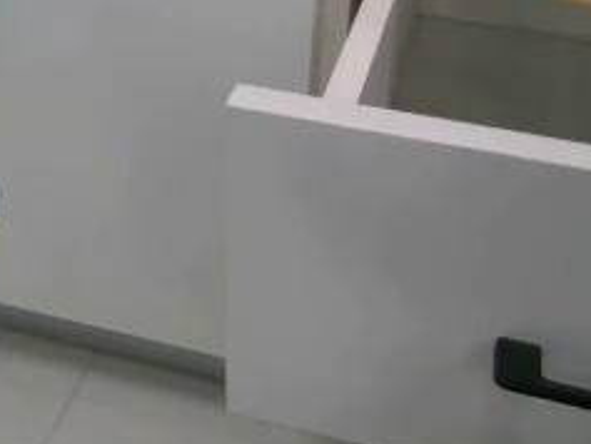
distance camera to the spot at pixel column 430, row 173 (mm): 340
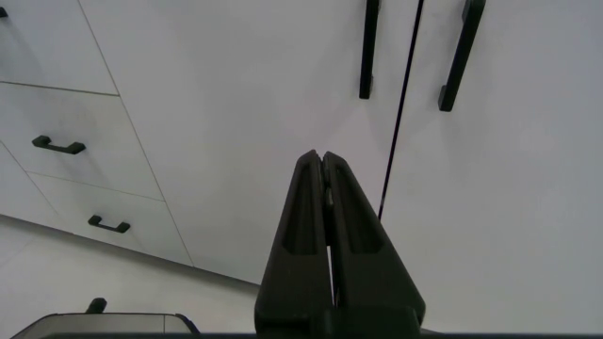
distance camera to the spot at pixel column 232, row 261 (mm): 641
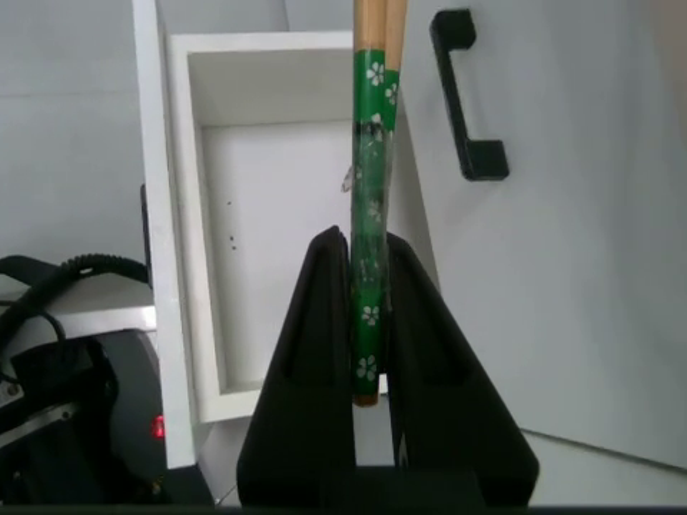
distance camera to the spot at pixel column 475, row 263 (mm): 295
